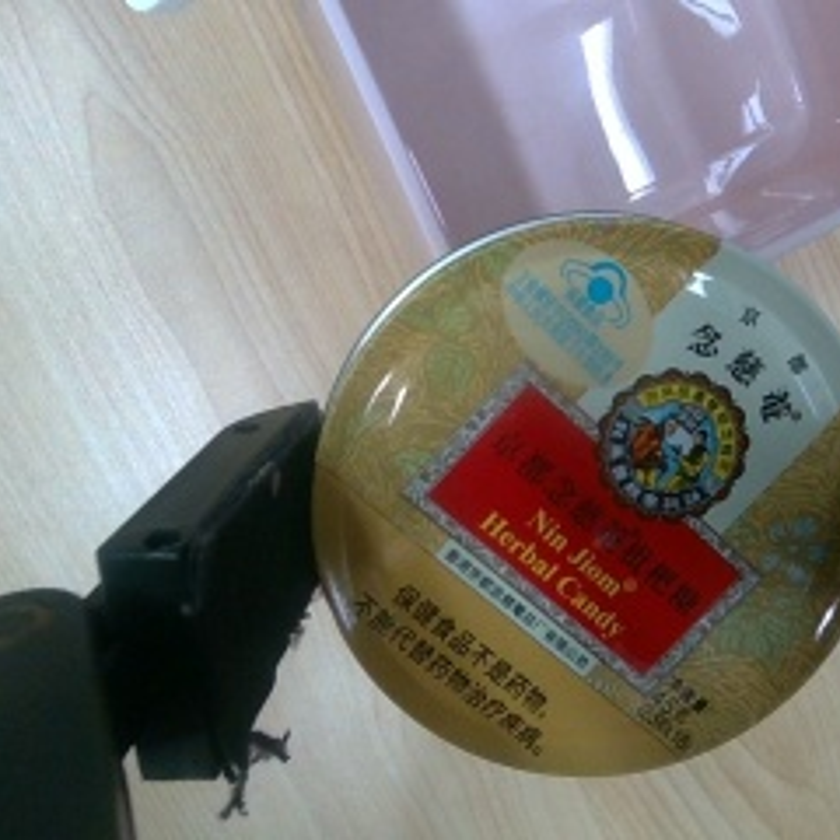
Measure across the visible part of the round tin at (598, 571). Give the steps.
Real size ≈ 6.4 cm
Opposite edges: (598, 215), (598, 771)
Size in the image = 771 − 215 = 556 px
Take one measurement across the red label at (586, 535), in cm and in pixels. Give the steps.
Real size ≈ 3.3 cm
Opposite edges: (479, 439), (690, 628)
Size in the image = √((690 − 479)² + (628 − 439)²) = 283 px
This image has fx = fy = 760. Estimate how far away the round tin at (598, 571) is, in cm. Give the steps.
Depth = focal length × real size / size in the image = 760 × 6.4 / 556 = 8.7 cm
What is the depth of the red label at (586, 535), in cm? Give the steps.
Depth = focal length × real size / size in the image = 760 × 3.3 / 283 = 8.9 cm
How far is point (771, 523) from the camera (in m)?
0.09
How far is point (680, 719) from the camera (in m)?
0.09
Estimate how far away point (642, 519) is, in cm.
8.5
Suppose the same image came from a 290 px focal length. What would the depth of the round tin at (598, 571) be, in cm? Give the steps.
Depth = focal length × real size / size in the image = 290 × 6.4 / 556 = 3.3 cm
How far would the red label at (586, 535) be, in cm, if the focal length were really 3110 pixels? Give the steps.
Depth = focal length × real size / size in the image = 3110 × 3.3 / 283 = 36.3 cm
